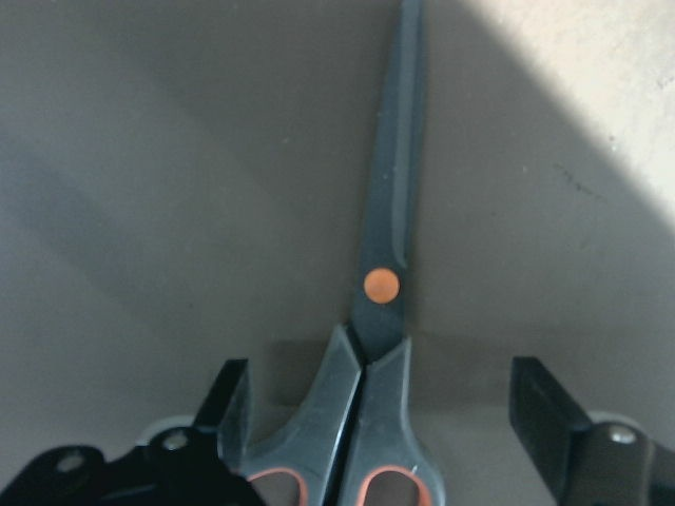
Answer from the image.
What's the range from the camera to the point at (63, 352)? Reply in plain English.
From where the picture was taken, the point at (63, 352) is about 158 mm away.
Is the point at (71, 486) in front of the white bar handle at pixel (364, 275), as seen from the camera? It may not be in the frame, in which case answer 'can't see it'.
can't see it
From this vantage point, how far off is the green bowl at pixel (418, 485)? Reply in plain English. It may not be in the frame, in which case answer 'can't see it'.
can't see it
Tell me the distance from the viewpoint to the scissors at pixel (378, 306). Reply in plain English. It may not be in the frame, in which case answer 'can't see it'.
Looking through the camera, the scissors at pixel (378, 306) are about 146 mm away.
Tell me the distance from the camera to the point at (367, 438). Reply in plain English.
The point at (367, 438) has a depth from the camera of 145 mm.
